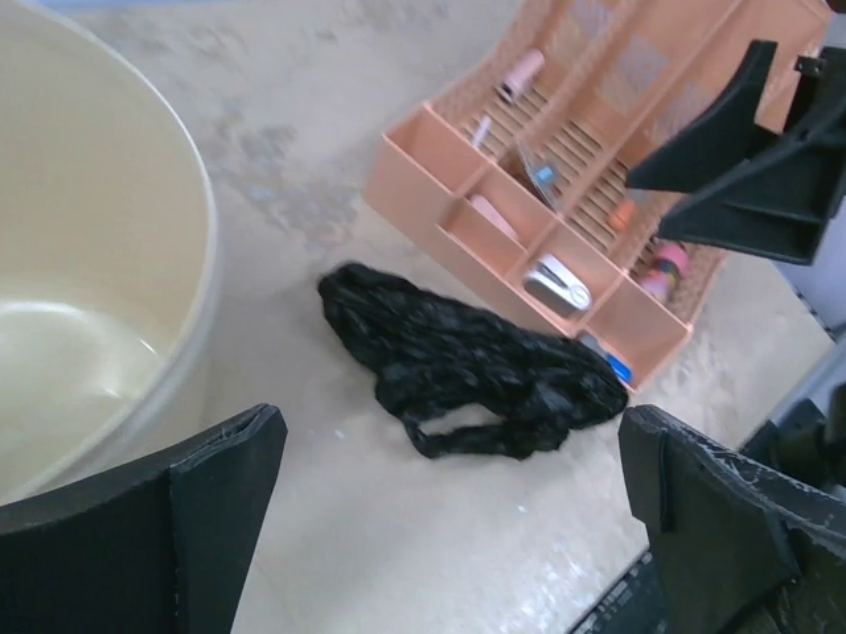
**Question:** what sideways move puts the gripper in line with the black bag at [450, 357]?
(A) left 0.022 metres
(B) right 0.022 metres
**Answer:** (A)

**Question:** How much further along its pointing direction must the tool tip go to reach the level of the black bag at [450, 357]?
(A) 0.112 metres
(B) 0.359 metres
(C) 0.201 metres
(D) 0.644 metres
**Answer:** (C)

